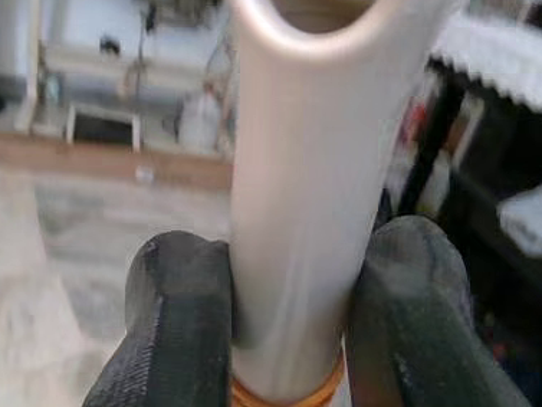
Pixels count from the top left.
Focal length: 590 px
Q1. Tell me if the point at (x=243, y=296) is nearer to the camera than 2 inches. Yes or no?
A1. No

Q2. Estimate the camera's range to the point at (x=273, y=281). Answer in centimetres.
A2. 8.6 centimetres.

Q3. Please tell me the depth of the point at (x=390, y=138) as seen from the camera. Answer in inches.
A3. Roughly 3.0 inches from the viewpoint.

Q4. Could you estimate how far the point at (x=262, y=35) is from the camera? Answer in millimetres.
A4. Approximately 67 millimetres.

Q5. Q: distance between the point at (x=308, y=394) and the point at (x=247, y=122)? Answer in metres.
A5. Just about 0.053 metres.

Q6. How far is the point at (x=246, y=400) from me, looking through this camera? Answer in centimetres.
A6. Roughly 10.2 centimetres.

